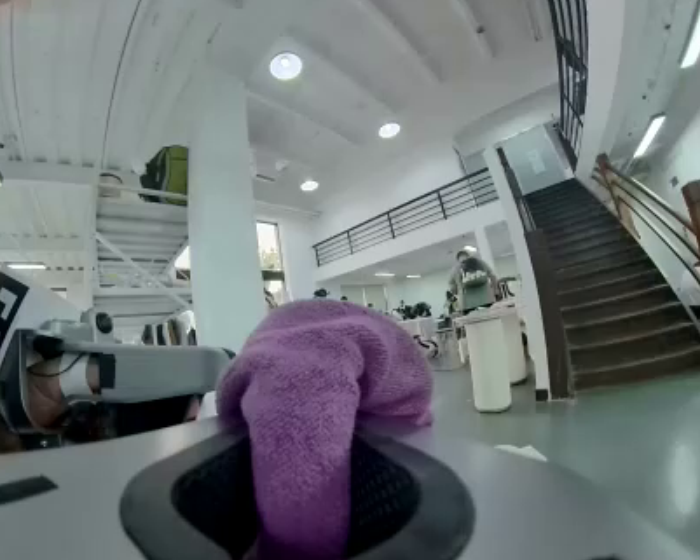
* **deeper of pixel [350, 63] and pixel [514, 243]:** pixel [350, 63]
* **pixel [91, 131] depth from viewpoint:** 1.33 m
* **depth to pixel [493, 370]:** 1.88 m
